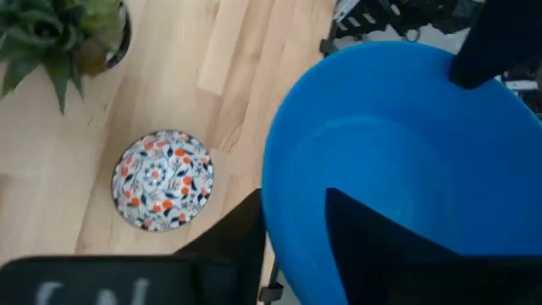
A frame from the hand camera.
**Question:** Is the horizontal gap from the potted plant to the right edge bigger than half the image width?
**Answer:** yes

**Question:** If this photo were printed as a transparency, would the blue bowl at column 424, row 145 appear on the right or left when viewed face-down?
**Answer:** left

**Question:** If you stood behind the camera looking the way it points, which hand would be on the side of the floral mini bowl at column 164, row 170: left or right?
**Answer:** left

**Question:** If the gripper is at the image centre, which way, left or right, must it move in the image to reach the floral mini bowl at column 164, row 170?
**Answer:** left

